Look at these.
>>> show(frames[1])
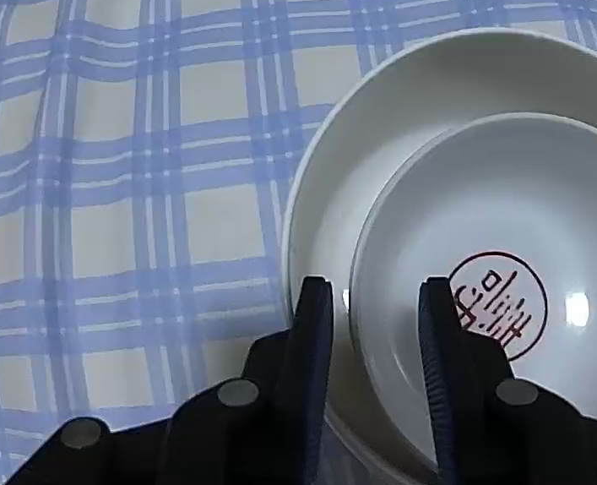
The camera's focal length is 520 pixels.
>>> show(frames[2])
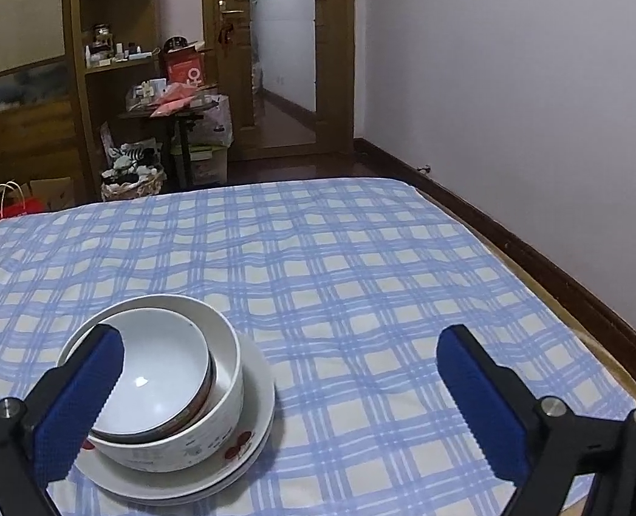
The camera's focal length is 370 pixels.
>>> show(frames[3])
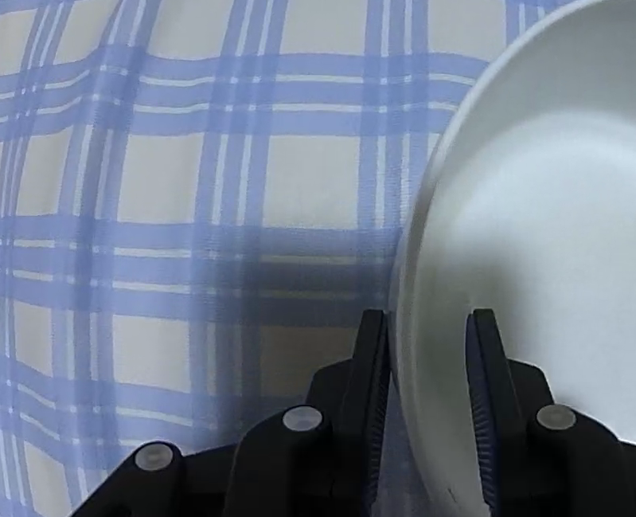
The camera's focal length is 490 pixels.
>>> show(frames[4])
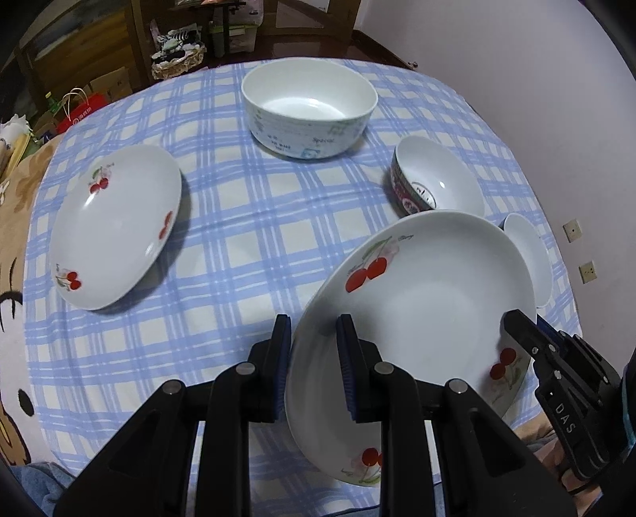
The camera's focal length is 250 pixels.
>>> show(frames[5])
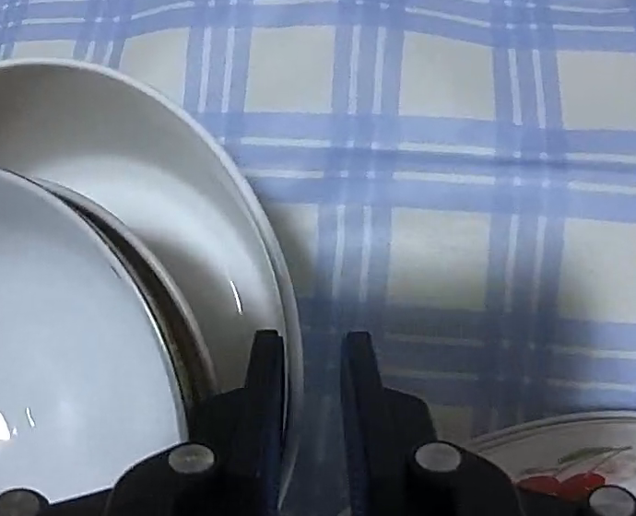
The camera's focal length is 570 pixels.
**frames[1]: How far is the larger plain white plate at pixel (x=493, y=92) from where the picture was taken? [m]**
It's roughly 0.157 m from the lens.

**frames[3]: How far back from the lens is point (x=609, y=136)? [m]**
The camera is 0.124 m from point (x=609, y=136).

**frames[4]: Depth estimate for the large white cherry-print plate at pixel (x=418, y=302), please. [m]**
I'd say 0.142 m.

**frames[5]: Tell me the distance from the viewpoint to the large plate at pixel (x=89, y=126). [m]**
I'd say 0.135 m.

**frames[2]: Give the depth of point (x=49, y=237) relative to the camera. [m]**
0.522 m from the camera.

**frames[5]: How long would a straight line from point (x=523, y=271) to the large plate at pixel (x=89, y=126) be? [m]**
Straight line: 0.125 m.

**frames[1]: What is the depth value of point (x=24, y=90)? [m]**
0.211 m, roughly.

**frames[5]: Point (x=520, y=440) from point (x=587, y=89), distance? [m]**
Roughly 0.108 m in a straight line.

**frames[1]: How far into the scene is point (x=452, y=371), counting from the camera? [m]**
It's roughly 0.091 m from the lens.

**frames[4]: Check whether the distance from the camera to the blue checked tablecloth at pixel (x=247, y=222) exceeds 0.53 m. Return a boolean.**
false

